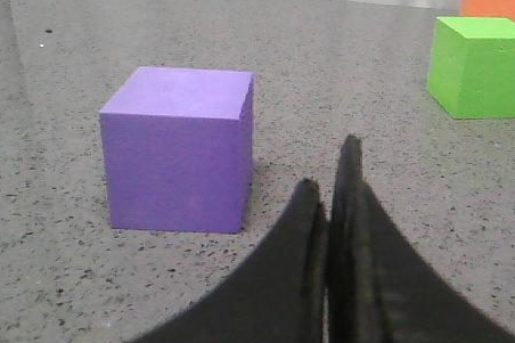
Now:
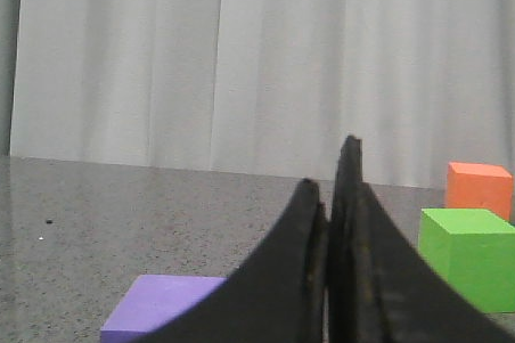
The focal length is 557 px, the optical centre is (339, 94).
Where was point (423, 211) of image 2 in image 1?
[439, 20]
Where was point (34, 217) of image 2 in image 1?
[33, 26]
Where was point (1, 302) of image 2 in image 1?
[5, 101]
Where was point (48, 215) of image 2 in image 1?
[47, 26]
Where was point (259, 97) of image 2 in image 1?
out of view
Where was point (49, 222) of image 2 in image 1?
[49, 31]
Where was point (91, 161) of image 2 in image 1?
out of view
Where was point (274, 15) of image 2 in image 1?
out of view
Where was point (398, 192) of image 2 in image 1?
[410, 11]
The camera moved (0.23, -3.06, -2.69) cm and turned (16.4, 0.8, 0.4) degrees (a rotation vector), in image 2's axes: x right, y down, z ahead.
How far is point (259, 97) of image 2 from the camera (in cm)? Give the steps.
Match in image 1: out of view, so can't triangulate
Depth by eye ≈ 78.2 cm
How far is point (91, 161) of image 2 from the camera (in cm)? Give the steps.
Match in image 1: out of view, so can't triangulate
Depth by eye ≈ 80.2 cm
